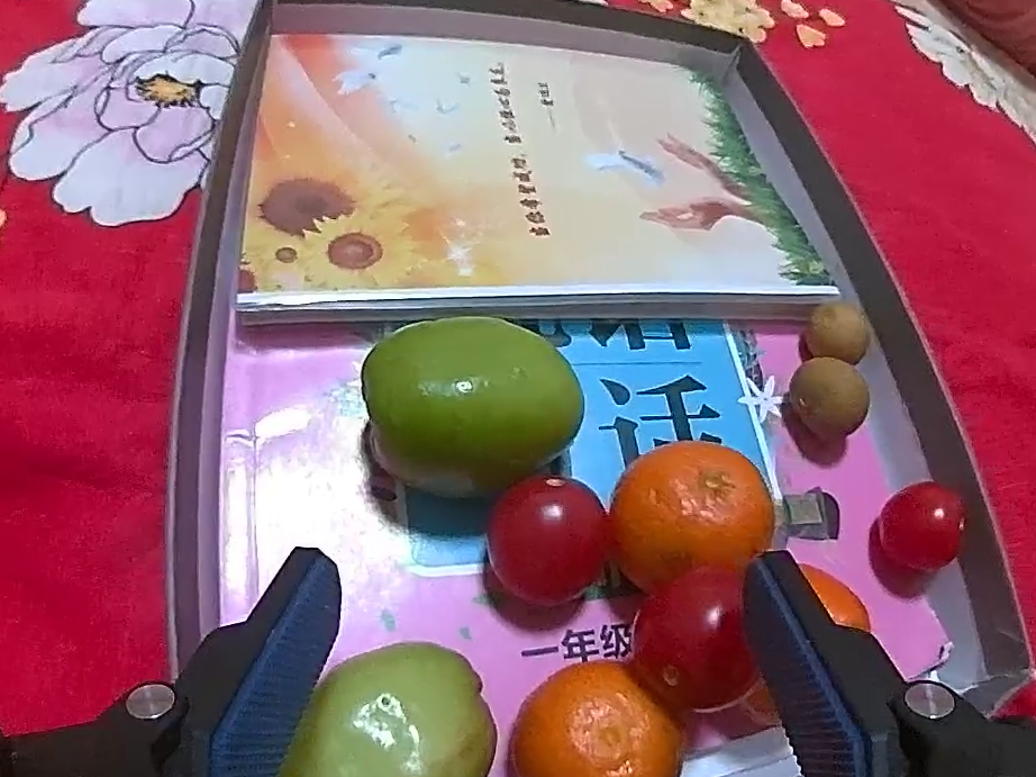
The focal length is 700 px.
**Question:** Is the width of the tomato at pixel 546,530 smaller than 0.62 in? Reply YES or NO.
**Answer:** NO

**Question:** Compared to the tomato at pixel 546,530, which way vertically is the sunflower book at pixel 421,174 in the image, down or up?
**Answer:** up

